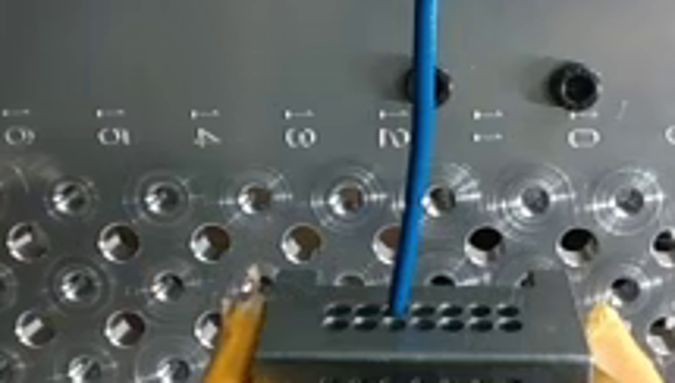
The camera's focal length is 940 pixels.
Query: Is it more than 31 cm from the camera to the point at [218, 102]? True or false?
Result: false
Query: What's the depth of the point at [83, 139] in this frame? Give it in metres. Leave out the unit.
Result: 0.207
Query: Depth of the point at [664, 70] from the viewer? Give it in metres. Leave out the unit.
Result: 0.191
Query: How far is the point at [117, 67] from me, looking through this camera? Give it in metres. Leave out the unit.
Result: 0.203
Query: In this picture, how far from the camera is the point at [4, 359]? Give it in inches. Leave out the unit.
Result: 8.7
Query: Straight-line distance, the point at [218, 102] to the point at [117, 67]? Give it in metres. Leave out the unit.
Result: 0.022
